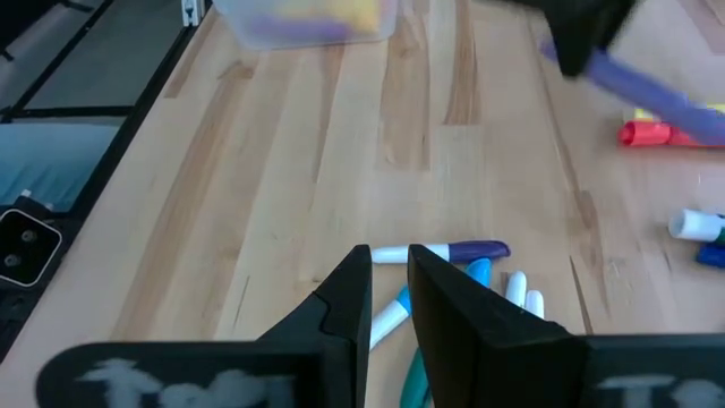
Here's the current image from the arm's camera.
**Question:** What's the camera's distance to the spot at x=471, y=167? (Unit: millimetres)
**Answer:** 279 millimetres

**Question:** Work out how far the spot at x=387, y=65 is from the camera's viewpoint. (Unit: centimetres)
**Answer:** 35.8 centimetres

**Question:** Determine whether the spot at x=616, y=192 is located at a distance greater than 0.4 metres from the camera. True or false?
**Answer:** false

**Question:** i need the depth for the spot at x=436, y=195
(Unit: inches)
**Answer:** 10.6 inches

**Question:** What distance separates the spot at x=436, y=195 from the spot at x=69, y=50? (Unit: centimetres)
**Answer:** 252.1 centimetres

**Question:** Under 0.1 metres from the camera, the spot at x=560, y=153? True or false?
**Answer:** false

